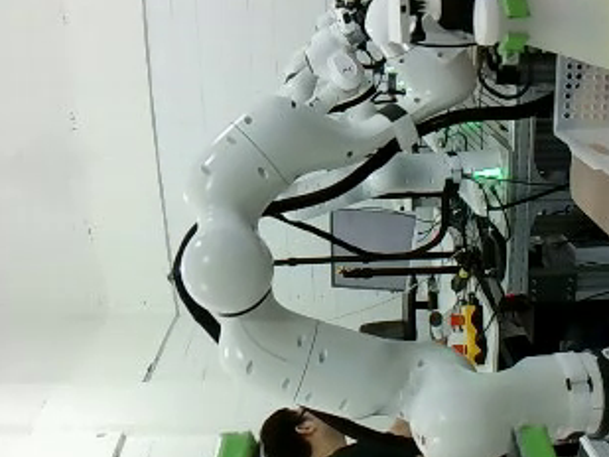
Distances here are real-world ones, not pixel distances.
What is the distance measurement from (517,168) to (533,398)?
46.16 inches

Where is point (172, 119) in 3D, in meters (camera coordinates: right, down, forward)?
(-0.847, -0.701, 4.481)

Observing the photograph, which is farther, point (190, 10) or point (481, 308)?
point (190, 10)

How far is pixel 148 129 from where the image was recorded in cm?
448.6

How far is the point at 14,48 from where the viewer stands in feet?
14.01

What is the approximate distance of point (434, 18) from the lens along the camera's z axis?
773 millimetres

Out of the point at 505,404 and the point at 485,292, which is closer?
the point at 505,404

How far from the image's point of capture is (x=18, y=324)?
4.64 meters

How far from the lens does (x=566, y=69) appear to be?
2.580 ft

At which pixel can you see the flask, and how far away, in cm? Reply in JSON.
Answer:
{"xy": [594, 18], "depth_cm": 66.3}

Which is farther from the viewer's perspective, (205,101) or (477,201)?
(205,101)

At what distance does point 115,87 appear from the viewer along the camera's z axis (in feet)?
14.40

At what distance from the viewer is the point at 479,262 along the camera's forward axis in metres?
2.26

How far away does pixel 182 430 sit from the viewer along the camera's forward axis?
11.948 feet

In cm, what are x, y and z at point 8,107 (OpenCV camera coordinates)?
(-194.7, -80.8, 438.2)

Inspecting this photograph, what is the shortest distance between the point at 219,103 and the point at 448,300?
7.703 feet

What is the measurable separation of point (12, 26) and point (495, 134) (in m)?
3.44

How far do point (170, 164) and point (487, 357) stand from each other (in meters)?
3.00
